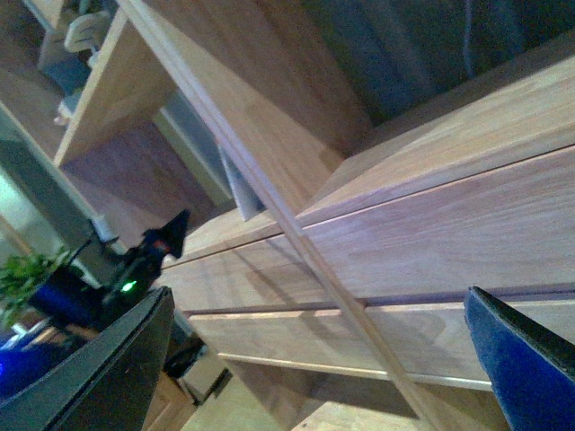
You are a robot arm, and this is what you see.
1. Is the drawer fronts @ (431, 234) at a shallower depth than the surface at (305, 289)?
yes
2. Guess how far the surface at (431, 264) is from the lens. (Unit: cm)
About 39.3 cm from the camera.
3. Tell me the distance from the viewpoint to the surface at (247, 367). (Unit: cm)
The depth is 103.7 cm.
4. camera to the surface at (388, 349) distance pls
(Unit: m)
It's about 0.545 m away.
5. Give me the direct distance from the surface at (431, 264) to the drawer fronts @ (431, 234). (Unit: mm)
Roughly 43 mm in a straight line.
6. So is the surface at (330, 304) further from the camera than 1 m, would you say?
no
